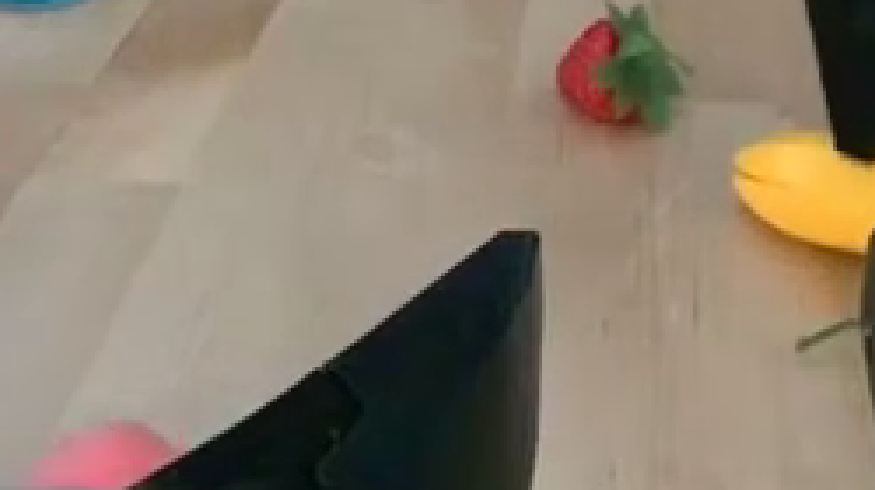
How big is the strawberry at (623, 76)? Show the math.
Physical size ≈ 3.9 cm
Edge pixels: (584, 30), (663, 124)
Apparent size = √((663 - 584)² + (124 - 30)²) = 123 px
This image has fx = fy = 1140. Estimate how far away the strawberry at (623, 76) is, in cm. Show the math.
Depth = focal length · physical size / apparent size = 1140 · 3.9 / 123 = 36.1 cm
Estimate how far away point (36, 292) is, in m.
0.299
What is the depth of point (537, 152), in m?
0.358
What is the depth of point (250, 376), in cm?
27.9
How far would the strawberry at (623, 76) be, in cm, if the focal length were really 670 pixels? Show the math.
Depth = focal length · physical size / apparent size = 670 · 3.9 / 123 = 21.2 cm
